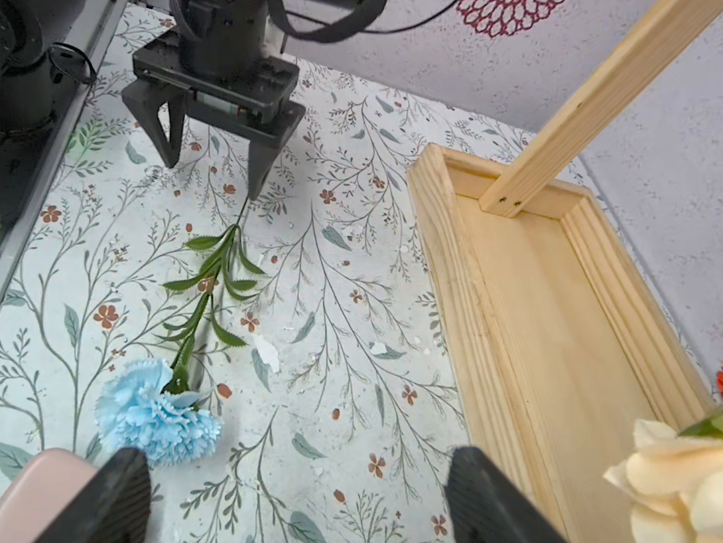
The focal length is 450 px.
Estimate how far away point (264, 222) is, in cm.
41.7
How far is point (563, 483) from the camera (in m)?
0.362
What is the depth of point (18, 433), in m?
0.260
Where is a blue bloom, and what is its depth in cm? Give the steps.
Pixel: (146, 418)
Opposite edges: (115, 378), (186, 462)
Size in the image = √((186 - 115)² + (462 - 378)²) = 110 px
Actual size ≈ 6.3 cm
Distance = focal length · actual size / size in the image = 450 · 6.3 / 110 = 25.8 cm
